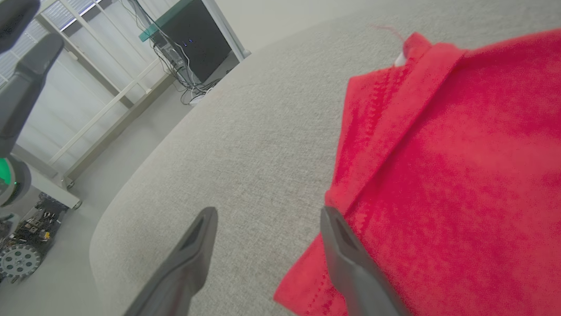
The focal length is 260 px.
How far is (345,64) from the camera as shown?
248 millimetres

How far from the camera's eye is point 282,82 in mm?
307

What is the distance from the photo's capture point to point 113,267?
0.238 metres

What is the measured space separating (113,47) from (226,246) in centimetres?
253.3

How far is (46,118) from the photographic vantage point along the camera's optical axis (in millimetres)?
1692

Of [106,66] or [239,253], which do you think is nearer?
[239,253]

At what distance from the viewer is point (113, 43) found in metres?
2.110

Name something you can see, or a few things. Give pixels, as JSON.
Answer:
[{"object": "garment", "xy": [479, 190]}]

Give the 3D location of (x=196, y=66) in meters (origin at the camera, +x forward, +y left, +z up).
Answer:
(1.772, 0.565, 0.604)

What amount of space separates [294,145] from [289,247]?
8.2 centimetres

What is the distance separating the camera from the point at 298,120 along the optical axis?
0.221 metres

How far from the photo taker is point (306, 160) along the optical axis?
0.585 ft

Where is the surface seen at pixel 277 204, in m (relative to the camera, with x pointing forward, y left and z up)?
(0.168, 0.003, -0.030)

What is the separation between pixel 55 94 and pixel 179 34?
993 millimetres

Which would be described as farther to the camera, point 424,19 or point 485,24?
point 424,19

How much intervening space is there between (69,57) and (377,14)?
2.341 meters

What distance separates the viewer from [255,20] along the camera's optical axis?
0.909 m

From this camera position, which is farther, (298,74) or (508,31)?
(298,74)
